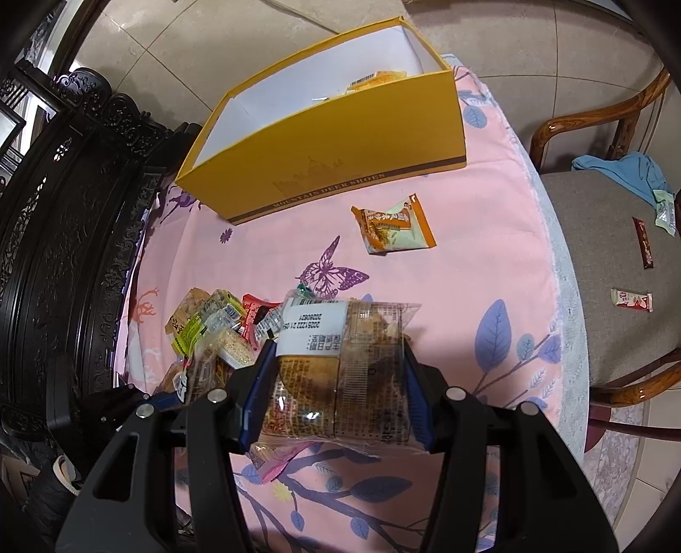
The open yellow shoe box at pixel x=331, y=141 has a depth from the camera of 0.221 m.
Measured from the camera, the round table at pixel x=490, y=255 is 0.203 m away.
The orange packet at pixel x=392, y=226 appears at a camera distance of 0.229 m.
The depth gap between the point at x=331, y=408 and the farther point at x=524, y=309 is 0.080 m.
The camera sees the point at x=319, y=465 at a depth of 0.202 m.
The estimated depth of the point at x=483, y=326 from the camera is 0.188 m.
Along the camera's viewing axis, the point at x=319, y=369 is 0.104 m out.
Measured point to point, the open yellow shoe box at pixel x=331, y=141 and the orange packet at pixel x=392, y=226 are 0.098 m apart.
